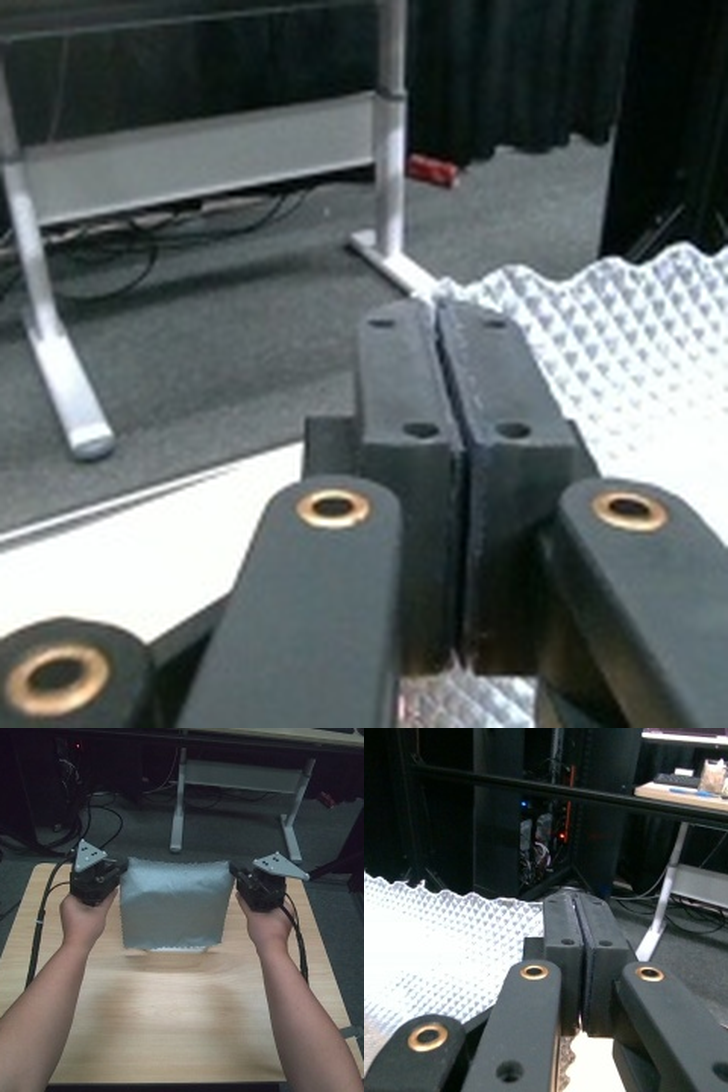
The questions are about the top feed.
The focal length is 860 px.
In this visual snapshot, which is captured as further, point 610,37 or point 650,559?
point 610,37

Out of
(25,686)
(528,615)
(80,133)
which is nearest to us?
(25,686)

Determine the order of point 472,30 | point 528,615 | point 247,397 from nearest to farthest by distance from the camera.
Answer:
point 528,615, point 247,397, point 472,30

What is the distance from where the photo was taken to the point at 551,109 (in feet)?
7.871

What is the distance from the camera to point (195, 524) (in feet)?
1.315

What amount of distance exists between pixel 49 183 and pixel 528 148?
143.6cm

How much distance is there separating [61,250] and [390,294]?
2.449ft

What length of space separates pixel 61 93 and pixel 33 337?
47.4 cm

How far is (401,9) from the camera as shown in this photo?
1.575 m

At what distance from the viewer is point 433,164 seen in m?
2.235

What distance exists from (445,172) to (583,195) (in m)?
0.365

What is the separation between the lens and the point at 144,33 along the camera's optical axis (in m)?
1.741

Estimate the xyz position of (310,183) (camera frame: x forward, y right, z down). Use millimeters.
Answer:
(2180, -137, -463)

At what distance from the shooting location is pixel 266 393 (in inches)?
58.98

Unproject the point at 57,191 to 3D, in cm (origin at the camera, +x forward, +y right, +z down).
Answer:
(147.7, -53.6, -30.2)

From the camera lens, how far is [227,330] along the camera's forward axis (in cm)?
166.0

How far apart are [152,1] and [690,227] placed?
0.967m

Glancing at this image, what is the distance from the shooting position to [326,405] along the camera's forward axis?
1.472 metres

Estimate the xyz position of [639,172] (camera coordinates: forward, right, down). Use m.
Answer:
(1.459, 0.468, -0.329)

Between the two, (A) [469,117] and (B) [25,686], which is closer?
(B) [25,686]

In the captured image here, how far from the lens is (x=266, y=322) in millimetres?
1679

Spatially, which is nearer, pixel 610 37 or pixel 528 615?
pixel 528 615

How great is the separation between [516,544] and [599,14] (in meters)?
2.523
